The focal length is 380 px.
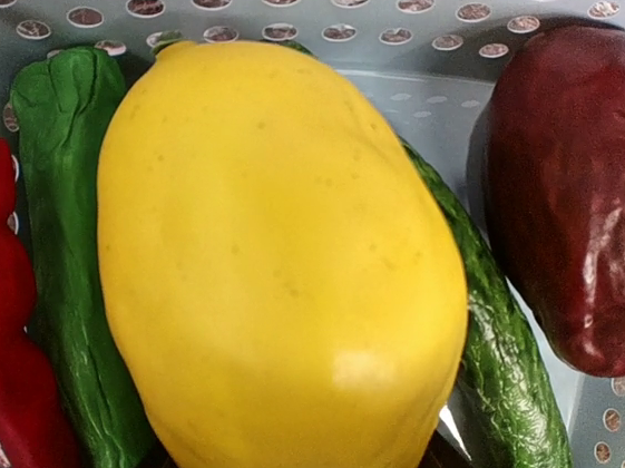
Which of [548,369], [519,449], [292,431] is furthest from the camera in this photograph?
[548,369]

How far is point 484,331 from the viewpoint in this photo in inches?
3.32

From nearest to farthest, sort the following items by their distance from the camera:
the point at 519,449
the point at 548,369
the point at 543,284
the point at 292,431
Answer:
the point at 292,431
the point at 543,284
the point at 519,449
the point at 548,369

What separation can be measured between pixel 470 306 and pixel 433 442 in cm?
3.2

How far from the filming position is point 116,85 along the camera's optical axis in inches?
2.98

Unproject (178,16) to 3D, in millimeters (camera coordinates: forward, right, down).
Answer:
(70, -28, -47)

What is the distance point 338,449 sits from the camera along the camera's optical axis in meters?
0.048

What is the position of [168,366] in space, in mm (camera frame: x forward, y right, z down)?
(49, -20, 19)

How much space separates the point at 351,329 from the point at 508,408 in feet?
0.243

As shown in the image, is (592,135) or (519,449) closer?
(592,135)

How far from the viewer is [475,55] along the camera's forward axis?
0.305 ft

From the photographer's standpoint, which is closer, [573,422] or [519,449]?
[519,449]

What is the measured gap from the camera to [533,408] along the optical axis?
3.41 inches

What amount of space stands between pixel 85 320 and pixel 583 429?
17.4cm

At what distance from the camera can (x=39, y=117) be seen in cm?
6.9

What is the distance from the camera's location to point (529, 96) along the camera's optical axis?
0.066 metres

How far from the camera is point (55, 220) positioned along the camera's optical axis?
0.069m

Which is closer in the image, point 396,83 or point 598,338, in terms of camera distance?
point 598,338

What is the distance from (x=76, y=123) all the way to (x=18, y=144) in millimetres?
22

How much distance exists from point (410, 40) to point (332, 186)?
0.209 feet

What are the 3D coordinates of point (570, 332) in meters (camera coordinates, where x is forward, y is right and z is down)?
(0.065, 0.054, 0.020)

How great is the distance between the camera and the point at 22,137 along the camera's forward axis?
0.227 ft

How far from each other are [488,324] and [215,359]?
6.7 centimetres
